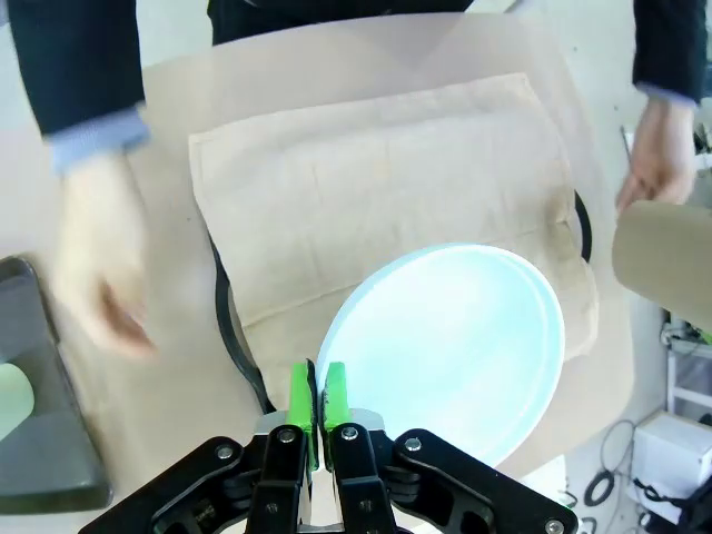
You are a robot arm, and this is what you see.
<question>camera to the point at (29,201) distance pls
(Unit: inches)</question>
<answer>about 13.3 in</answer>
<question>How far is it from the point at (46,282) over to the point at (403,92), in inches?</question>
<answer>about 17.2 in</answer>
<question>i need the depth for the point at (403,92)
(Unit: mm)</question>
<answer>about 410 mm</answer>
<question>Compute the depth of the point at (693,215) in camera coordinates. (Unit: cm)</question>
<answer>about 16.1 cm</answer>
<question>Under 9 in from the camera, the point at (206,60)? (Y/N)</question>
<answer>N</answer>
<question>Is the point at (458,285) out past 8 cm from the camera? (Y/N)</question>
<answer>Y</answer>
